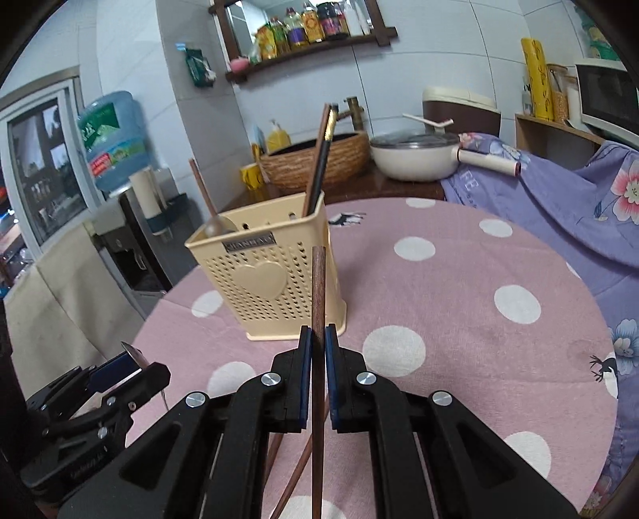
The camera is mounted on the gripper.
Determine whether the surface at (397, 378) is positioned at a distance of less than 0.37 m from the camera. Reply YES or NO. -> YES
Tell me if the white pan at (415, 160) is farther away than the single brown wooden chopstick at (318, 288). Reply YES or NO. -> YES
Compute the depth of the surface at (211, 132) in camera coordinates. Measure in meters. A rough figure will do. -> 0.82 m
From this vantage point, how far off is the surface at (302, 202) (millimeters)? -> 256 mm
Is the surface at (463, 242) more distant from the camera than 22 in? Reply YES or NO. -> NO
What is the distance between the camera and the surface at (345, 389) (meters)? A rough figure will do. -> 0.08 m
